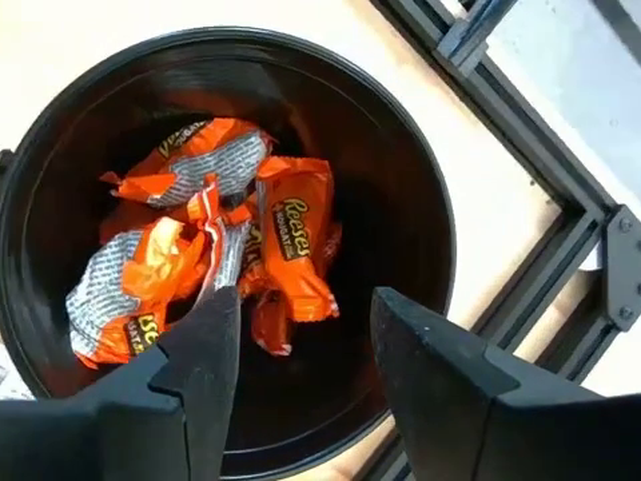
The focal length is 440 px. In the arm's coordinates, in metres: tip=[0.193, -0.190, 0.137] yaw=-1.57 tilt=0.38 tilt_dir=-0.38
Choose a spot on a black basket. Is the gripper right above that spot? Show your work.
Black basket: pixel (24, 201)
Going straight down, the gripper lands at: (273, 279)
Offset right in the picture ~ -0.082 m
Offset up in the picture ~ 0.029 m
Picture right, in the arm's axes = (cos(yaw), sin(yaw)) = (cos(-1.57), sin(-1.57)) = (0.001, -1.000)
Picture up, in the arm's axes = (-sin(yaw), cos(yaw)) = (1.000, 0.001)
Move = offset right * picture right + offset up * picture up = -0.082 * (0.001, -1.000) + 0.029 * (1.000, 0.001) = (0.029, 0.082) m
Goal = tip + move = (0.193, -0.190) + (0.029, 0.082) = (0.222, -0.108) m
Length of the move = sqrt(0.029**2 + 0.082**2) = 0.087 m
Lined up (within 0.02 m)? 0.087 >= 0.02, so no
